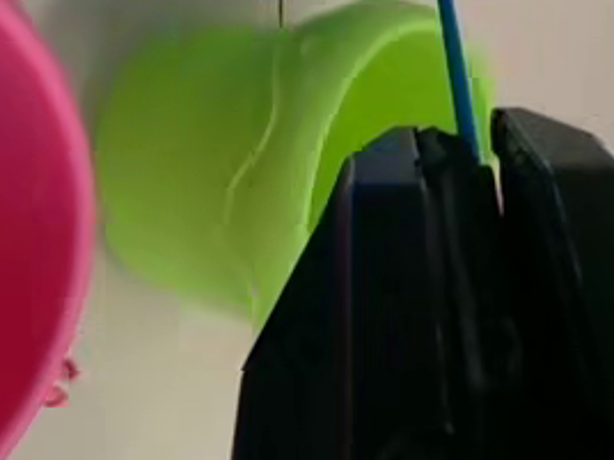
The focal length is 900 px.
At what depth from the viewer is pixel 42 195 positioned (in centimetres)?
18.0

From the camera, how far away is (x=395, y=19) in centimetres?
23.7

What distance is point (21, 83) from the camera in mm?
167

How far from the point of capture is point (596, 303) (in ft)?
0.199

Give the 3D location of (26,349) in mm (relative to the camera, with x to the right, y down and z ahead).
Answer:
(-54, 22, 185)

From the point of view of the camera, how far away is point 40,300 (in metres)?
0.185

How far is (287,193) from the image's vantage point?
227 millimetres

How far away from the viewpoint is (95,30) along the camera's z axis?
0.266 meters

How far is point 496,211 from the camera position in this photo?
7.6cm

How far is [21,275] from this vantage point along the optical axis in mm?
186
